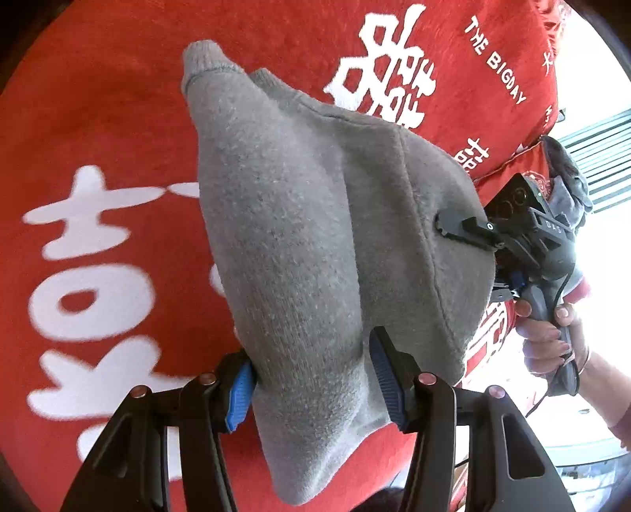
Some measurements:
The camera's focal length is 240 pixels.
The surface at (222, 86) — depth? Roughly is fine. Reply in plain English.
0.08 m or so.

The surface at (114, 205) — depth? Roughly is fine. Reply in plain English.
0.17 m or so.

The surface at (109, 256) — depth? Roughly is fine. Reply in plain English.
0.16 m or so.

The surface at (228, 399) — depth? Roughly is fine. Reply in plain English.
0.07 m or so.

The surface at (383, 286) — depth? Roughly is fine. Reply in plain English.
0.15 m or so.

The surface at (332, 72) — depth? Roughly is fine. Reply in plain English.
0.18 m or so.

